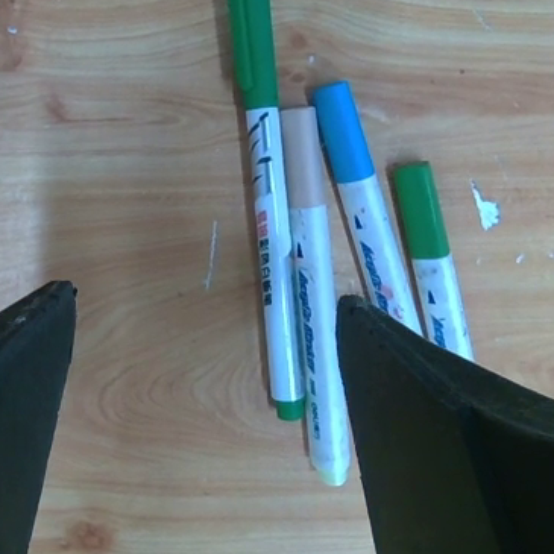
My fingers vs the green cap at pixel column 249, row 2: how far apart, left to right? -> 1.2 centimeters to the right.
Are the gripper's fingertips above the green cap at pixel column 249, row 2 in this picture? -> No.
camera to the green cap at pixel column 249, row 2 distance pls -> About 17.5 centimeters.
